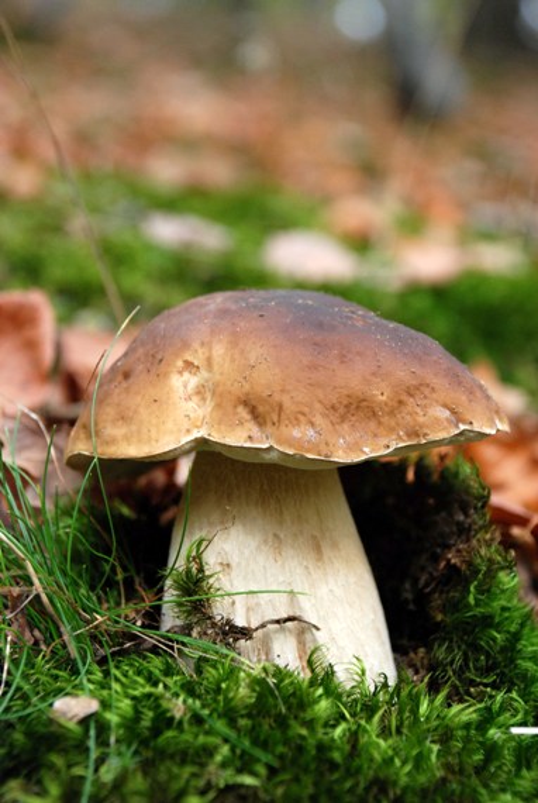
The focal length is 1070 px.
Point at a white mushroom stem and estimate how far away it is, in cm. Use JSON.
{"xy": [286, 562], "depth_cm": 31.2}
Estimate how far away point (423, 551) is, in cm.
35.4
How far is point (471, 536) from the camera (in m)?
0.346
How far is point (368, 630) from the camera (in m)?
0.315
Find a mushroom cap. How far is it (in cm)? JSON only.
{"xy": [278, 388], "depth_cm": 28.7}
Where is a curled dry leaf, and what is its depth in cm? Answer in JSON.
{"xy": [310, 257], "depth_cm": 64.4}
